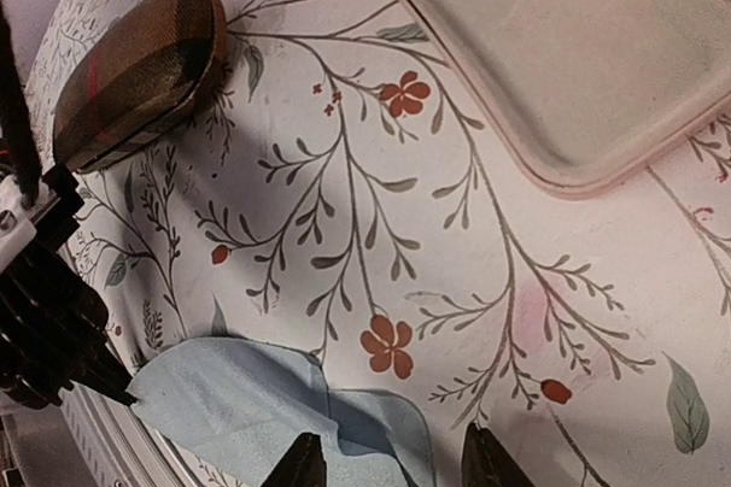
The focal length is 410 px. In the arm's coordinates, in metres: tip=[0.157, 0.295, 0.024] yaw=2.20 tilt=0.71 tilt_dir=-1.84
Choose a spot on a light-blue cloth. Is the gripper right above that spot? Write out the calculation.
Light-blue cloth: at (234, 400)
Going straight down, the gripper lands at: (421, 427)
Gap right in the picture: about -0.073 m
Gap up in the picture: about -0.003 m
Picture right, in the arm's axes = (cos(yaw), sin(yaw)) = (cos(2.20), sin(2.20)) = (-0.589, 0.808)
Picture up, in the arm's axes = (-sin(yaw), cos(yaw)) = (-0.808, -0.589)
Move = gap right * picture right + gap up * picture up = -0.073 * (-0.589, 0.808) + (-0.003) * (-0.808, -0.589) = (0.045, -0.057) m
Goal = tip + move = (0.157, 0.295) + (0.045, -0.057) = (0.202, 0.238) m
Length of the move = sqrt(0.045^2 + (-0.057)^2) = 0.073 m
Lined up (within 0.02 m)? 0.073 >= 0.02, so no
